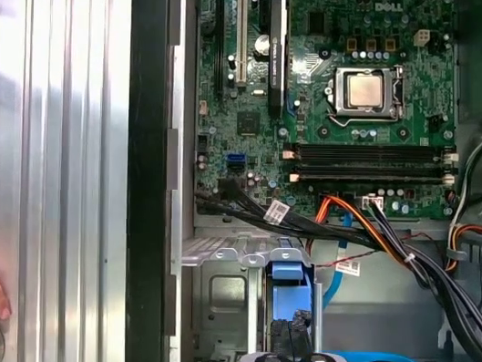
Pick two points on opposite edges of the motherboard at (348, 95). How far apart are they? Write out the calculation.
True span ≈ 24.1 cm
Opposite edges: (199, 95), (453, 95)
Span in the image = 453 - 199 = 254 px
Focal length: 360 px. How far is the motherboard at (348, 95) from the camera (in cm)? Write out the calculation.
Depth = focal length × true span / span in the image = 360 × 24.1 / 254 = 34.2 cm
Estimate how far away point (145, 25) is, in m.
0.18
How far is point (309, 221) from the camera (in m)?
0.27
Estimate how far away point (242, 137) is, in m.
0.34
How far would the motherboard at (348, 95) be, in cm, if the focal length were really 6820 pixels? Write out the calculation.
Depth = focal length × true span / span in the image = 6820 × 24.1 / 254 = 647.1 cm
